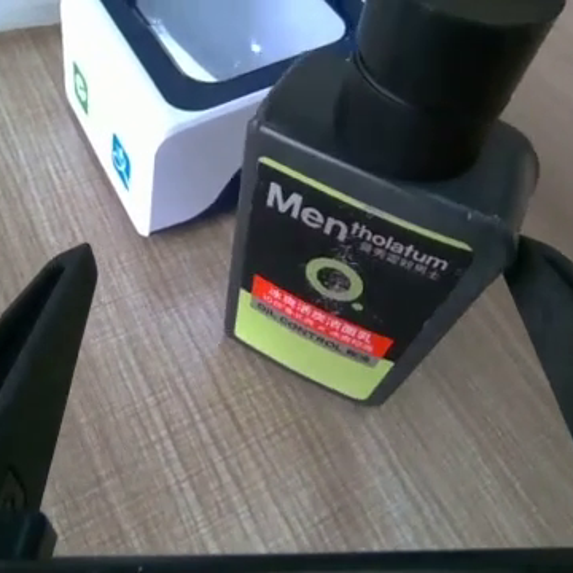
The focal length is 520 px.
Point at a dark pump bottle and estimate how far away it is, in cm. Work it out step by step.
Position in the image: (389, 169)
Endpoints: (242, 168), (524, 210)
Size in pixels = sqrt((524 - 242)^2 + (210 - 168)^2) = 285 px
Real size: about 6.1 cm
Distance = focal length * real size / size in pixels = 520 * 6.1 / 285 = 11.1 cm
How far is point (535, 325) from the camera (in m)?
0.108
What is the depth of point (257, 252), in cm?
13.9
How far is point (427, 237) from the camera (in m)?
0.113
